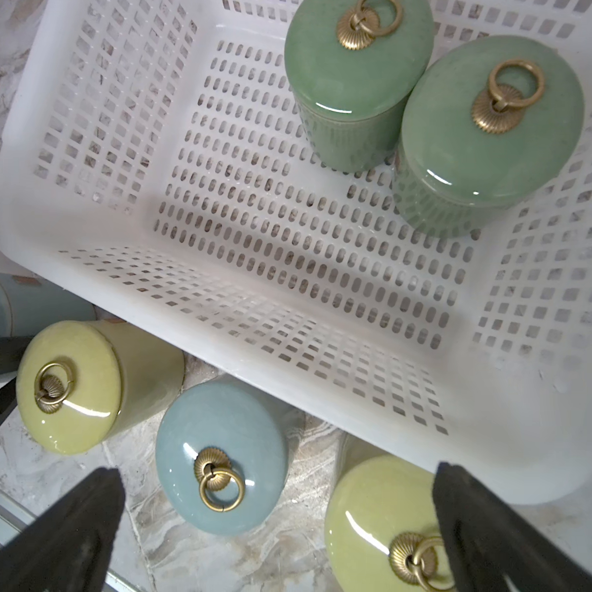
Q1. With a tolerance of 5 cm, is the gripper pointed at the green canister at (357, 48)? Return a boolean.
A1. false

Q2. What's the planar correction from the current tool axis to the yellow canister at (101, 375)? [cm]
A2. left: 10.9 cm / down: 4.2 cm

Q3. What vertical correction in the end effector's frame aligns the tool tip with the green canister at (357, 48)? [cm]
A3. up: 11.7 cm

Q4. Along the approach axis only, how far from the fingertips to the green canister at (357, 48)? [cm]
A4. ~14.3 cm

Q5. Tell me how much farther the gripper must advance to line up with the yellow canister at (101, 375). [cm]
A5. ~9.5 cm

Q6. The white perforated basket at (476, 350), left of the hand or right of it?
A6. right

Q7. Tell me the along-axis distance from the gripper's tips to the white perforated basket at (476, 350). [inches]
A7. ~4.6 in

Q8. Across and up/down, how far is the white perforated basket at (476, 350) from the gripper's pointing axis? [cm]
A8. right: 12.7 cm / down: 4.0 cm

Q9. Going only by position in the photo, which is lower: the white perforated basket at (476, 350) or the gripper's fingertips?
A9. the gripper's fingertips

